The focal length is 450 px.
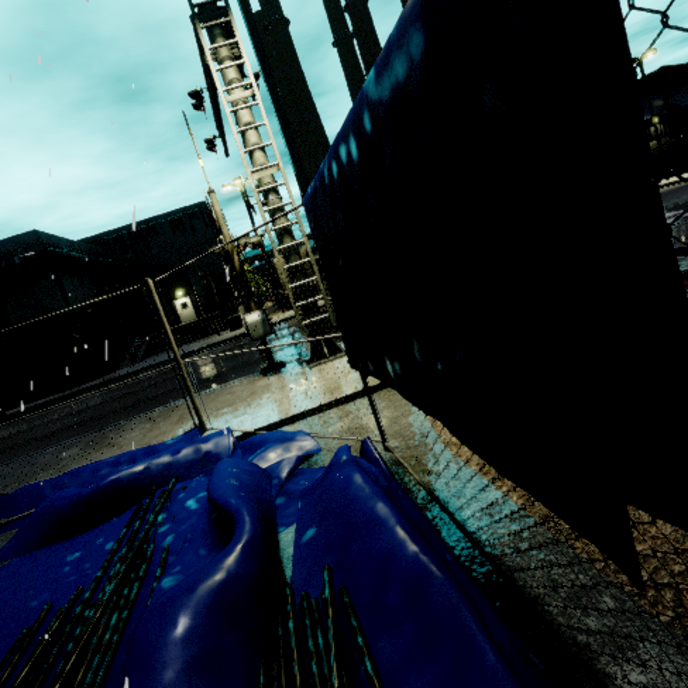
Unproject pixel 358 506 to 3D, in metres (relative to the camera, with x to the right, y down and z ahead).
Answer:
(0.11, 1.36, 3.87)

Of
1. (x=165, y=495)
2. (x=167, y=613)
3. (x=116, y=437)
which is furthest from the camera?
(x=116, y=437)

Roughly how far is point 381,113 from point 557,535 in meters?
3.11

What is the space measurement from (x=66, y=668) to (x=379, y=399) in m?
5.35

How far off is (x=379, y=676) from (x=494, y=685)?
656 millimetres

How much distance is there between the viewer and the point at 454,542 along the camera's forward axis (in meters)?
3.73

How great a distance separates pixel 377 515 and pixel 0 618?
4.14 meters

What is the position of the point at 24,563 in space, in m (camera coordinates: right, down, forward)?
(-4.11, 2.81, 5.62)

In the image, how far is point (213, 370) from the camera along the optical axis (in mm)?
18241

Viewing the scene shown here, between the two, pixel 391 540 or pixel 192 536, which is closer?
pixel 391 540

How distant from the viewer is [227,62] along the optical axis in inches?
400

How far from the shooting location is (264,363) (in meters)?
15.9

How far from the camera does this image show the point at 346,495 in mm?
4092

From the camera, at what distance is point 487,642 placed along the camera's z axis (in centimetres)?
249

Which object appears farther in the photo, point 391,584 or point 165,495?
point 165,495

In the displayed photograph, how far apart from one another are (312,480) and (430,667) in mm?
3007

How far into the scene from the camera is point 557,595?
298 cm

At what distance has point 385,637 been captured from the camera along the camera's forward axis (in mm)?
2902

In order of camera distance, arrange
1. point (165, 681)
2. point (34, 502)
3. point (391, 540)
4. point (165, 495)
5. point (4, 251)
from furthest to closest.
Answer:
1. point (4, 251)
2. point (34, 502)
3. point (165, 495)
4. point (391, 540)
5. point (165, 681)

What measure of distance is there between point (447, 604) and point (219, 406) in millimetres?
8289

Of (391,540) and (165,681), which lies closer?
(165,681)

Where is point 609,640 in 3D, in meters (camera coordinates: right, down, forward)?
(1.42, 1.60, 2.61)

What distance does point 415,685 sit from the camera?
2.54 m
